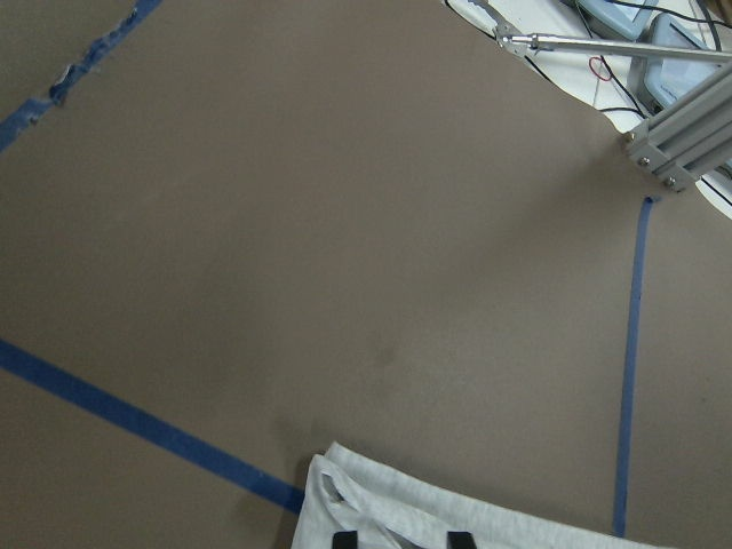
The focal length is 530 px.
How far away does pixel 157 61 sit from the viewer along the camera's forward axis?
0.31m

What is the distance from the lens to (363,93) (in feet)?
1.23

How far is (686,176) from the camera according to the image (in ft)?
1.54

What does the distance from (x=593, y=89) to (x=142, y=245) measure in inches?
25.72

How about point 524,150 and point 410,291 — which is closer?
point 410,291

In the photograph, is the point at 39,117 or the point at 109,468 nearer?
the point at 109,468

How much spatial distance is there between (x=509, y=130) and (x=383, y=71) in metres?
0.11

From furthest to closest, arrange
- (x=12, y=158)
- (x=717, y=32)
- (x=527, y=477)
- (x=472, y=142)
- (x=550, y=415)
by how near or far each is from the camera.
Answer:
(x=717, y=32), (x=472, y=142), (x=550, y=415), (x=527, y=477), (x=12, y=158)

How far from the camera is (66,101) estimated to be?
0.920ft

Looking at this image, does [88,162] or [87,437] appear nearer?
[87,437]

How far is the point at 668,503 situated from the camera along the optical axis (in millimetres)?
345

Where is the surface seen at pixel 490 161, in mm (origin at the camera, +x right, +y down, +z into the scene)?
(94, -88, 403)

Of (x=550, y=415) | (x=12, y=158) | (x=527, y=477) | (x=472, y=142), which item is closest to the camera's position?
(x=12, y=158)

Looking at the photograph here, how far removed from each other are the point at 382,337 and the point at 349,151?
0.416ft

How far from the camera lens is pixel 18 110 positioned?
268 mm

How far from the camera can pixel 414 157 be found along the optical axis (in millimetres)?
371

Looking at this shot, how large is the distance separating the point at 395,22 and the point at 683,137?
0.26 m

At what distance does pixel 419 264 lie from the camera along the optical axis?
1.102 feet

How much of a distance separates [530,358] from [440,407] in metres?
0.08

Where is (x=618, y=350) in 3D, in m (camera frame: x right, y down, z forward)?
(0.180, 0.052, 0.381)

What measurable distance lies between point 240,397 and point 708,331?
38.6cm

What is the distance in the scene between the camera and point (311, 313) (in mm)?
292

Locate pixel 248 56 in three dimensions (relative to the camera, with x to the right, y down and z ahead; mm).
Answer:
(-76, -143, 344)
